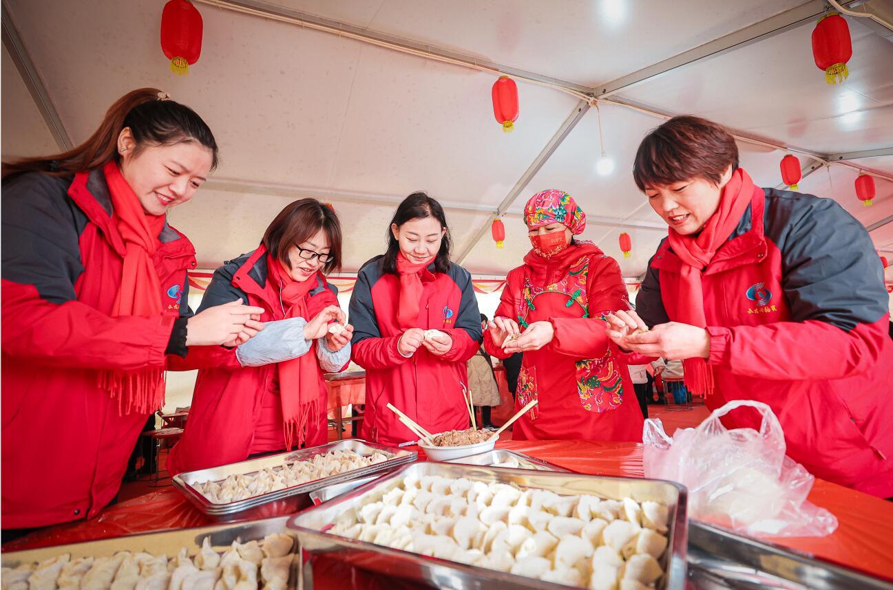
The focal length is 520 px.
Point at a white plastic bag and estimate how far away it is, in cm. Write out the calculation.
Pixel: (739, 475)
Opposite edges: (646, 429), (835, 525)
Span in pixels = sqrt((835 - 646)**2 + (525 - 429)**2) = 212 px
Real span ~ 34.0 cm
Distance from the camera = focal length * real span / span in pixels = 520 * 34.0 / 212 = 83.4 cm
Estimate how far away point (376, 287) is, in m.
1.799
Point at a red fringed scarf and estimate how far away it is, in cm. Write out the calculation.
Pixel: (135, 293)
Opposite edges: (116, 163), (139, 412)
Span in pixels = sqrt((139 - 116)**2 + (412 - 163)**2) = 250 px
Real span ~ 47.7 cm
Distance from the camera = focal length * real span / span in pixels = 520 * 47.7 / 250 = 99.2 cm
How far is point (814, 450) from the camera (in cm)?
103.9
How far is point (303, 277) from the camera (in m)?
1.604
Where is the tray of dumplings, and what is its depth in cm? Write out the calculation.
Pixel: (284, 475)
Opposite edges: (184, 494), (414, 452)
Span in pixels = sqrt((414 - 184)**2 + (494 - 452)**2) = 234 px
Real span ~ 50.3 cm
Distance from the camera = focal length * real span / span in pixels = 520 * 50.3 / 234 = 111.8 cm
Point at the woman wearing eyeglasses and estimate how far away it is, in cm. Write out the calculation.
Pixel: (283, 354)
Opposite edges: (232, 461), (321, 204)
Span in pixels = sqrt((321 - 232)**2 + (461 - 204)**2) = 272 px
Real span ~ 78.0 cm
Distance from the camera = focal length * real span / span in pixels = 520 * 78.0 / 272 = 149.1 cm
